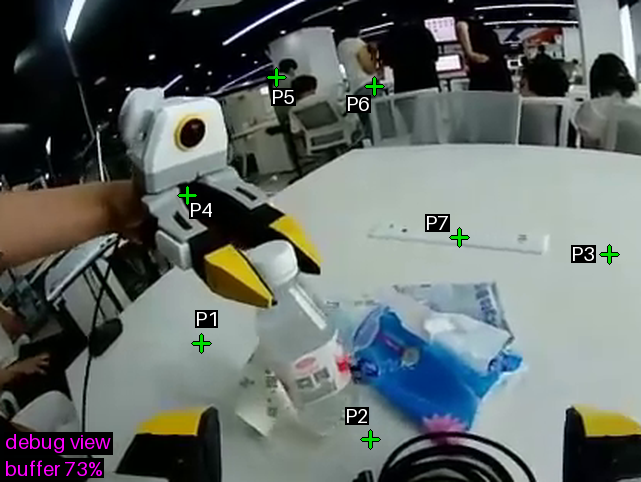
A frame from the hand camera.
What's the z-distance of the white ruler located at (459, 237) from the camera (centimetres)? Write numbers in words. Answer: forty-nine centimetres
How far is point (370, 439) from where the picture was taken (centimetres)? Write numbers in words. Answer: twenty-five centimetres
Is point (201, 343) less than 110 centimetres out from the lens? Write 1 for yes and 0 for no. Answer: 1
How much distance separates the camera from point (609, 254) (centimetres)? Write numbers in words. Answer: thirty-three centimetres
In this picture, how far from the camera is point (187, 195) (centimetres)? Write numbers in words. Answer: twenty-four centimetres
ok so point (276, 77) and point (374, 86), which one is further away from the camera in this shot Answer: point (276, 77)
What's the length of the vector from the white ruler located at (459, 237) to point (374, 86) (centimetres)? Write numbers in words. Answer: two hundred twenty-nine centimetres
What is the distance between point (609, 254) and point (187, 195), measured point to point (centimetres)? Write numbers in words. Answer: fifty-three centimetres
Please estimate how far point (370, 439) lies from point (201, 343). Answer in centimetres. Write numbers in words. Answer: thirty-one centimetres
